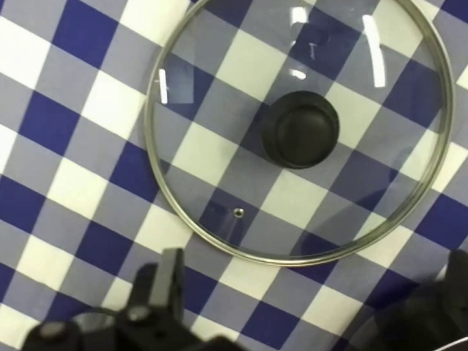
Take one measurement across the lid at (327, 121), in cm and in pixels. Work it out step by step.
Real span ~ 25.9 cm
Opposite edges: (145, 121), (450, 121)
Span in the image = 450 - 145 = 305 px
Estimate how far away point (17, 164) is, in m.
0.431
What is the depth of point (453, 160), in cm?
41.8
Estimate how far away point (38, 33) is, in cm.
39.7
